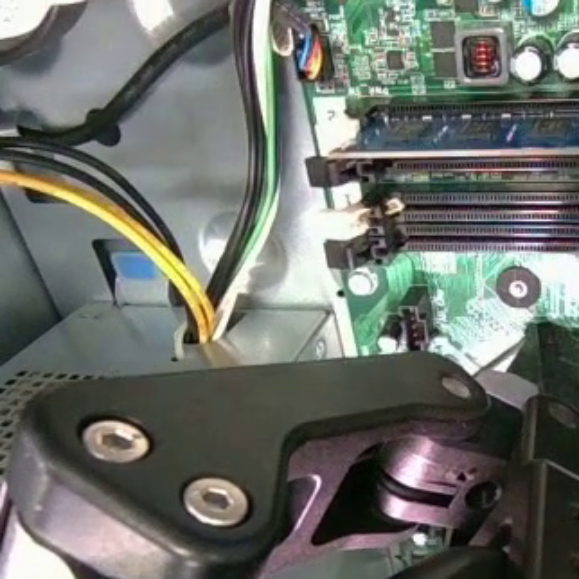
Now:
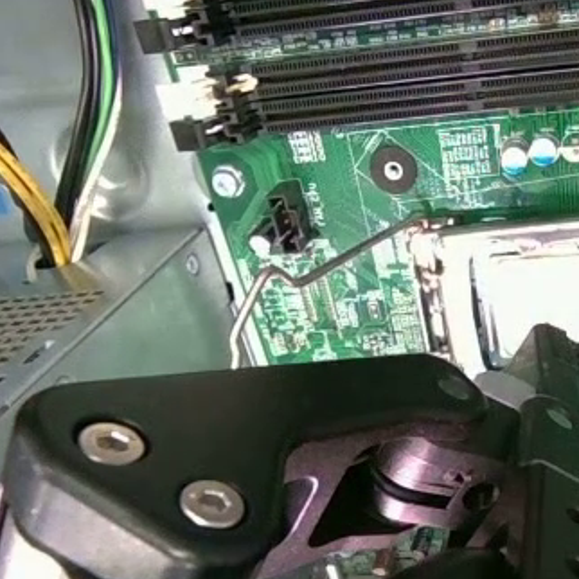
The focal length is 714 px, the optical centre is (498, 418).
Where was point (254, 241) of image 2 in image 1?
[382, 340]
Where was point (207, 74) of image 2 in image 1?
[362, 202]
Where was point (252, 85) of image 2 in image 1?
[399, 208]
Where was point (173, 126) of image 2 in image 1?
[325, 245]
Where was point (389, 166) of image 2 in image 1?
[514, 284]
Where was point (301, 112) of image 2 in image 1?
[441, 236]
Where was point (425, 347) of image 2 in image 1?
hidden
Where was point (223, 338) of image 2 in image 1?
hidden
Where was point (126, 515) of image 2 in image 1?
on the gripper
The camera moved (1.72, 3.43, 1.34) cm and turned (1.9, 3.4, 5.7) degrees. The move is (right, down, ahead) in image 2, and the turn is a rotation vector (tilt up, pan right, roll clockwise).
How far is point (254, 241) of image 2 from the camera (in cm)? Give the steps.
Same point in image 1: (382, 340)
Lens distortion: small
Without the rotation = (382, 340) rotated by (-1.9, -3.4, -5.7) degrees = (332, 377)
Shift in y = 377 − 241 = 136 px
Pixels from centre = 377 − 418 = -41 px
Depth = (focal length × move down − pixels from centre × move ahead) ÷ shift = (714 × 3.43 − (-41) × 1.34) ÷ 136 = (2449.02 − (-54.94)) ÷ 136 = 2503.96 ÷ 136 = 18.4 cm
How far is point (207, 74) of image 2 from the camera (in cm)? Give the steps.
Same point in image 1: (362, 202)
Lens distortion: small
Without the rotation = (362, 202) rotated by (-1.9, -3.4, -5.7) degrees = (299, 241)
Shift in y = 241 − 74 = 167 px
Pixels from centre = 241 − 418 = -177 px
Depth = (focal length × move down − pixels from centre × move ahead) ÷ shift = (714 × 3.43 − (-177) × 1.34) ÷ 167 = (2449.02 − (-237.18)) ÷ 167 = 2686.2 ÷ 167 = 16.1 cm
